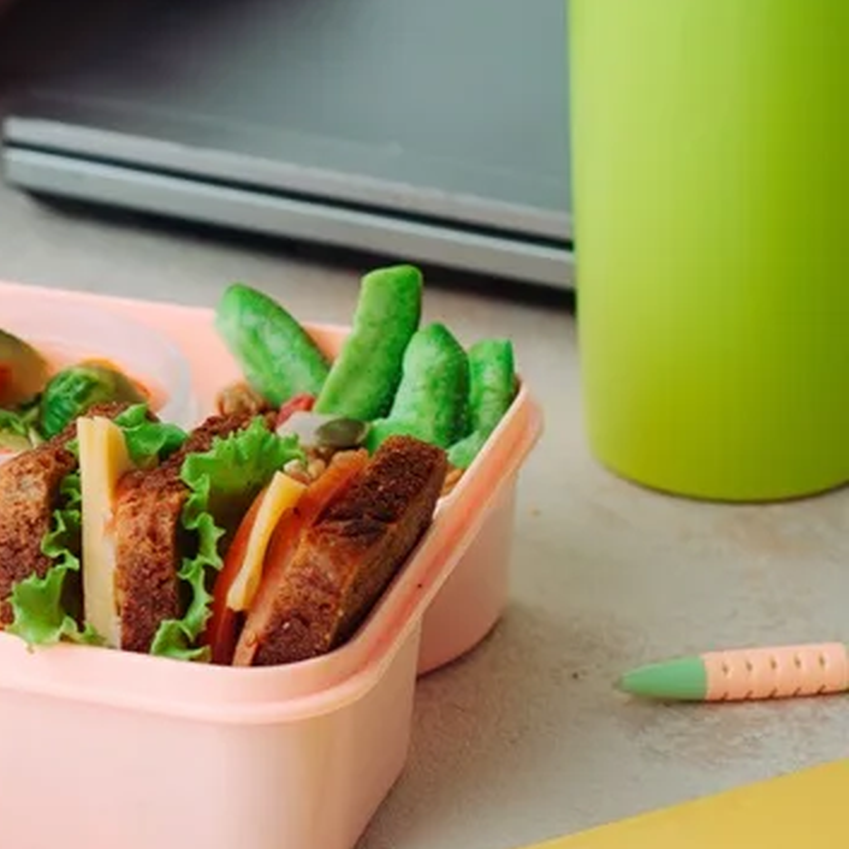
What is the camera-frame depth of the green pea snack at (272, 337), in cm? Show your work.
Opposite edges: (225, 288), (315, 396)
True size parallel to the image plane ≈ 3.0 cm
Size in the image = √((315 - 225)² + (396 - 288)²) = 141 px
Focal length ≈ 5350 px
Depth = focal length · true size / size in the image = 5350 · 3.0 / 141 = 113.8 cm
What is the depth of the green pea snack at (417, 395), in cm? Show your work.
Opposite edges: (432, 323), (376, 446)
True size parallel to the image plane ≈ 2.8 cm
Size in the image = √((432 - 376)² + (446 - 323)²) = 135 px
Depth = focal length · true size / size in the image = 5350 · 2.8 / 135 = 111.0 cm
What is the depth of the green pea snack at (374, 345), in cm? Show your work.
Opposite edges: (405, 265), (346, 419)
True size parallel to the image plane ≈ 3.5 cm
Size in the image = √((405 - 346)² + (419 - 265)²) = 165 px
Depth = focal length · true size / size in the image = 5350 · 3.5 / 165 = 113.5 cm
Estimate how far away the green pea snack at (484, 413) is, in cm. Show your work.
Opposite edges: (492, 338), (467, 468)
True size parallel to the image plane ≈ 2.7 cm
Size in the image = √((492 - 467)² + (468 - 338)²) = 132 px
Depth = focal length · true size / size in the image = 5350 · 2.7 / 132 = 109.4 cm
